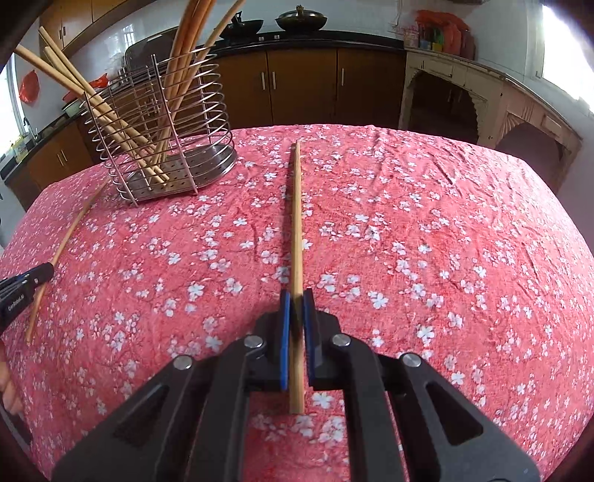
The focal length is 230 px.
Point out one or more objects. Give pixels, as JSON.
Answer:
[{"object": "wire utensil holder", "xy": [163, 148]}]

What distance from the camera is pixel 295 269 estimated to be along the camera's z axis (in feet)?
0.458

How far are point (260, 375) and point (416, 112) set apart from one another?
4.233ft

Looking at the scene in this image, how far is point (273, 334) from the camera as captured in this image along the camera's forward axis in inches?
3.42

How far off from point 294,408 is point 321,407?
1.3cm

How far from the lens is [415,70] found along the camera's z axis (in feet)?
2.632

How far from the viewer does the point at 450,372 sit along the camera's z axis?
93mm

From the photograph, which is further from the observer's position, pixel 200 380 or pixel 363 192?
pixel 363 192

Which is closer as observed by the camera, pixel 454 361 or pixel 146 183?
pixel 454 361

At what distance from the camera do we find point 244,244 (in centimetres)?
16.1

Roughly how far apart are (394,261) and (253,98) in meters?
1.309

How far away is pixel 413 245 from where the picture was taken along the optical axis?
154 millimetres

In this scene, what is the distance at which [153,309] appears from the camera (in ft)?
0.417

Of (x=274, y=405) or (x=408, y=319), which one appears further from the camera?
(x=408, y=319)

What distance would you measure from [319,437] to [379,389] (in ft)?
0.197

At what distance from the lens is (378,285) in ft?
0.445

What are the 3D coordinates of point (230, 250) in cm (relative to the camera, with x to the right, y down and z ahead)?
(-4.6, 0.6, 15.8)

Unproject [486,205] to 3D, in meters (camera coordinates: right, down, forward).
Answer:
(0.216, -0.041, 0.189)
